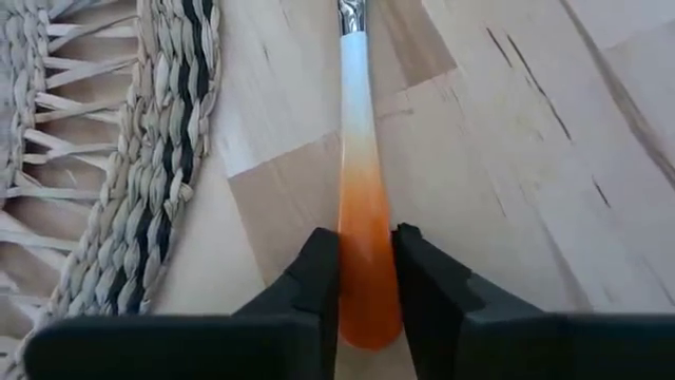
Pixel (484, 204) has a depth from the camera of 9.1cm.
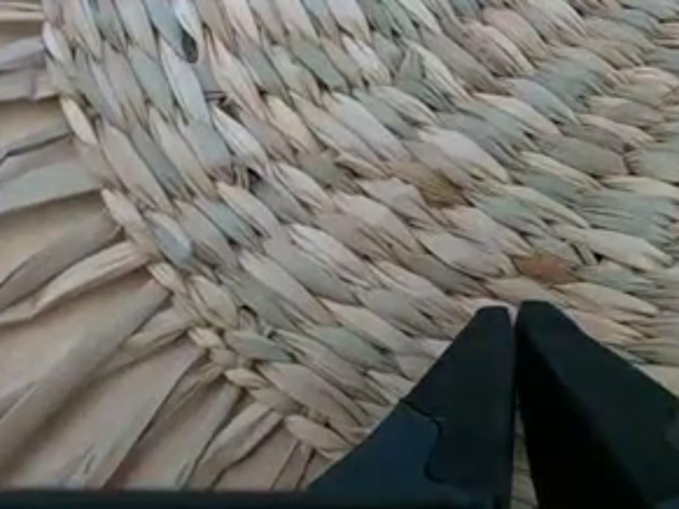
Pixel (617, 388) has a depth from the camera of 7.5cm.
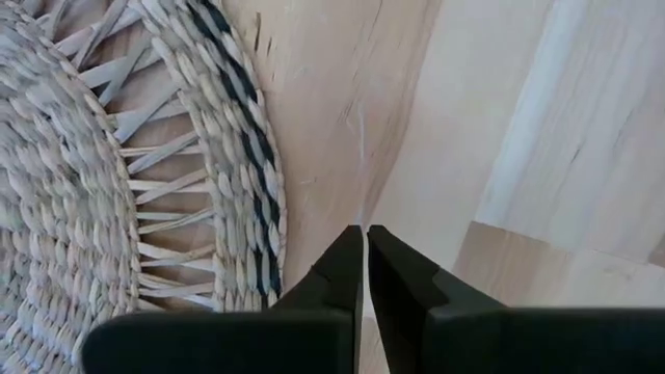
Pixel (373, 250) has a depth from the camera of 9.0cm.
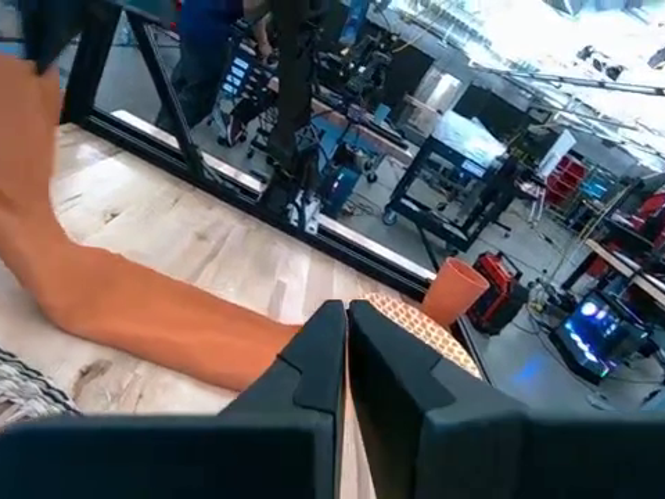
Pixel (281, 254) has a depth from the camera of 69.5cm.
